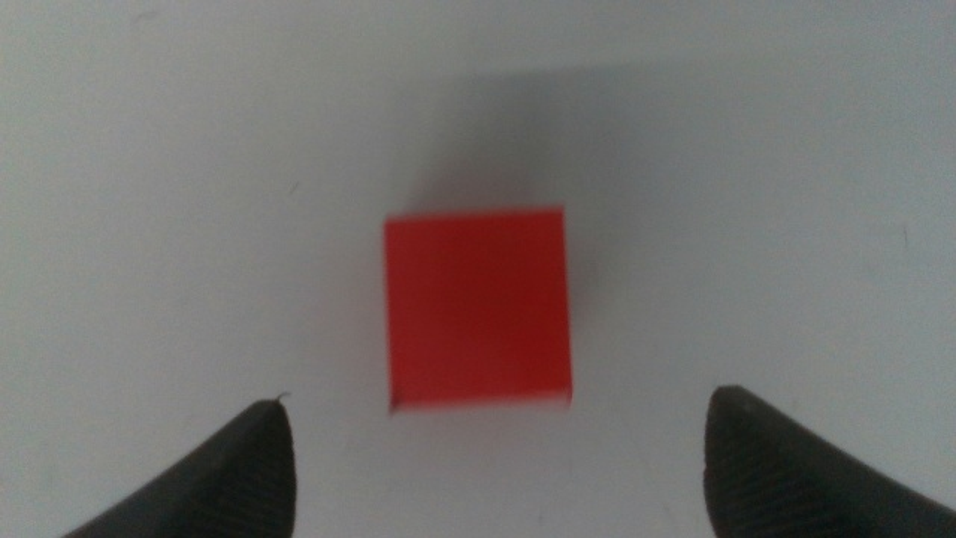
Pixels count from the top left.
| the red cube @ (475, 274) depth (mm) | 176 |
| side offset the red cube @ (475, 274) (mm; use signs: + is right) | -5 |
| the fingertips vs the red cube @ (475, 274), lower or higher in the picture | lower |
